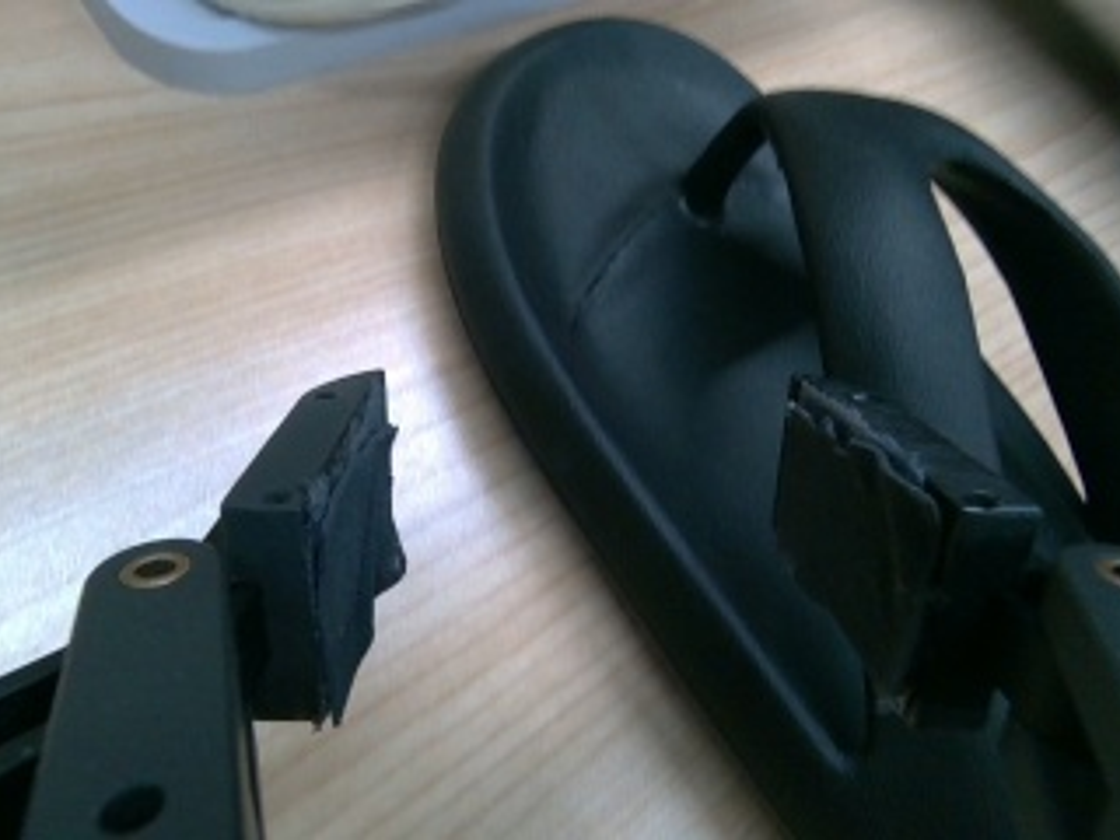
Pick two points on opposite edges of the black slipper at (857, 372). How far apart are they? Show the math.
Real size ≈ 11.4 cm
Endpoints: (603, 556), (1066, 222)
Apparent size = sqrt((1066 - 603)^2 + (556 - 222)^2) = 571 px
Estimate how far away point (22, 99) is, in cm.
15.4
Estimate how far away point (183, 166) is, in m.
0.160
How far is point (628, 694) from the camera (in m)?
0.147
